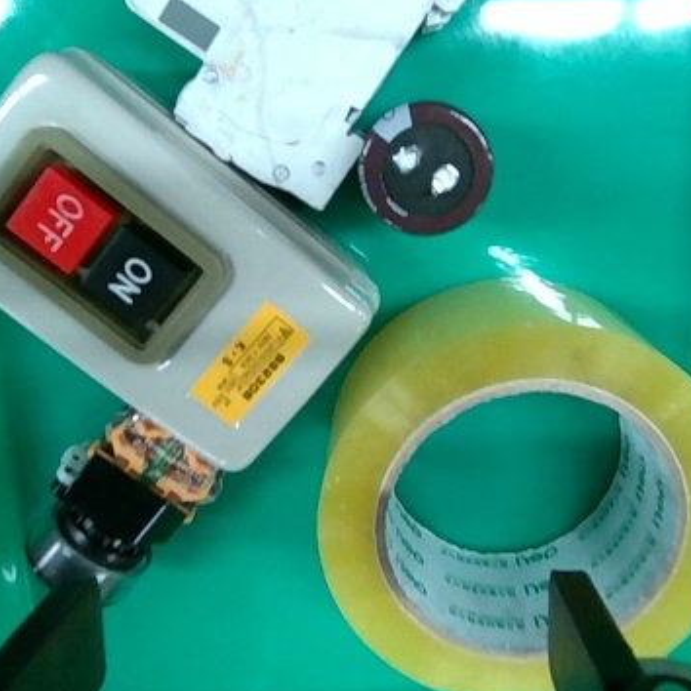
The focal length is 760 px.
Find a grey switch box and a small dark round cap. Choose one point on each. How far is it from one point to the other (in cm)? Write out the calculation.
Grey switch box: pixel (147, 282), depth ~ 17.2 cm
Small dark round cap: pixel (424, 172), depth ~ 17.1 cm
Offset in the image plane ~ 6.8 cm
Depth offset = 17.2 - 17.1 = 0.1 cm
Total distance = sqrt(offset in the image plane**2 + depth offset**2) = sqrt(6.8**2 + 0.1**2) = 6.8 cm
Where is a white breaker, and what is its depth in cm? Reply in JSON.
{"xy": [307, 12], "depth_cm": 17.6}
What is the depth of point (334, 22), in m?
0.176
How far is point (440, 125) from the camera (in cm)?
16.8
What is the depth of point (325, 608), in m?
0.256
